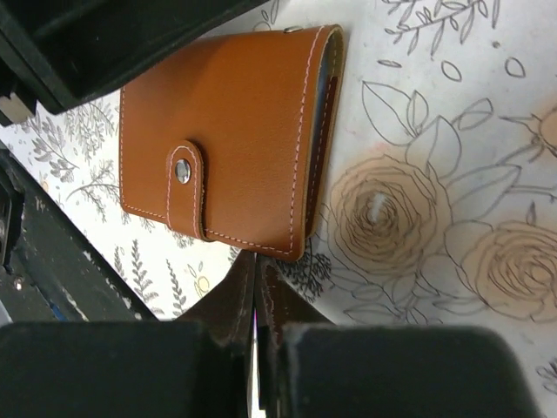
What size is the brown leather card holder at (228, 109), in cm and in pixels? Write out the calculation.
Real size: about 7.7 cm
Edges: (206, 239), (239, 35)
Size in pixels = sqrt((239 - 206)^2 + (239 - 35)^2) = 207 px
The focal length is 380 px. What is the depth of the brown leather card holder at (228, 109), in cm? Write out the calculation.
Depth = focal length * real size / size in pixels = 380 * 7.7 / 207 = 14.1 cm
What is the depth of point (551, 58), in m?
0.093
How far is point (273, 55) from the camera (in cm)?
12.3
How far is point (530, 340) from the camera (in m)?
0.099
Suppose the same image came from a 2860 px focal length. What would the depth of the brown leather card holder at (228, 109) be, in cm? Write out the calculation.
Depth = focal length * real size / size in pixels = 2860 * 7.7 / 207 = 106.4 cm
